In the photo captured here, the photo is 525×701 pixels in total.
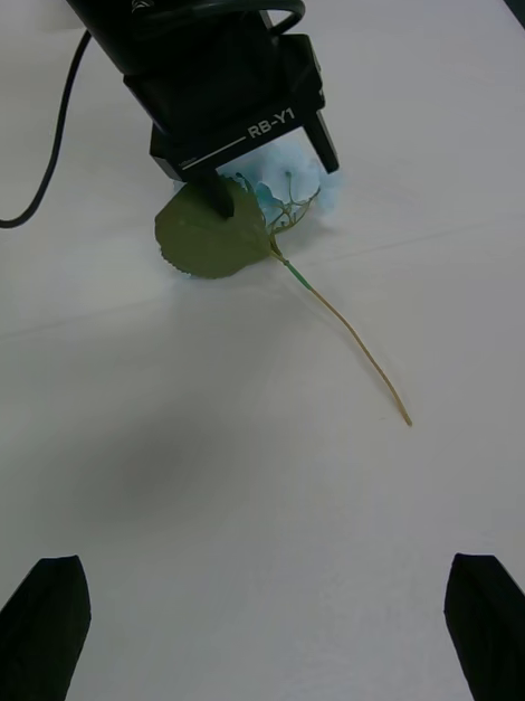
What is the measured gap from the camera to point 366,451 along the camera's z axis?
0.344 metres

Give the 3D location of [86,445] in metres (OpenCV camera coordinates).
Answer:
(-0.146, 0.079, 0.360)

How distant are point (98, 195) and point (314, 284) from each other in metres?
0.252

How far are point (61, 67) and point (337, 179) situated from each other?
15.68 inches

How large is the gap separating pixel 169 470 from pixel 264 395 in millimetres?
97

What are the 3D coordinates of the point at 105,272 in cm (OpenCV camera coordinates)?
(-15.3, -7.6, 42.5)

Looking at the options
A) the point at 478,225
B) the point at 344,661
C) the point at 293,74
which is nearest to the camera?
the point at 293,74

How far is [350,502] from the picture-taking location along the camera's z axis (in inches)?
13.02

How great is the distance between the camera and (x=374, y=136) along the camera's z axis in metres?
0.469

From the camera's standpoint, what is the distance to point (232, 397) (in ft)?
1.207

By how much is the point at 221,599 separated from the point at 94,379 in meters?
0.206

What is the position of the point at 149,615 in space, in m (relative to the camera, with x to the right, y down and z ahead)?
(-0.081, 0.190, 0.310)

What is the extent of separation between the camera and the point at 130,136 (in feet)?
1.617

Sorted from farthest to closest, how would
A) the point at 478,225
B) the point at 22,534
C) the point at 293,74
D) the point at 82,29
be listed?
the point at 82,29, the point at 478,225, the point at 22,534, the point at 293,74

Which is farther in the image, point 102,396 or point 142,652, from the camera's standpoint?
point 102,396

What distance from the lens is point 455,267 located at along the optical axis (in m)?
0.401

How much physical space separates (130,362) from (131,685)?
0.238 meters

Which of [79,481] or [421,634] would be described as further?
[79,481]

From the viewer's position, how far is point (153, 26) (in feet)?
0.644

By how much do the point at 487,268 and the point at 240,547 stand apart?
32.0cm

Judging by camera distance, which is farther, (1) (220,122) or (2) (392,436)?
(2) (392,436)

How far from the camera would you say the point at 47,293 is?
1.377ft

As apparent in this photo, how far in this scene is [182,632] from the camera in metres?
0.305
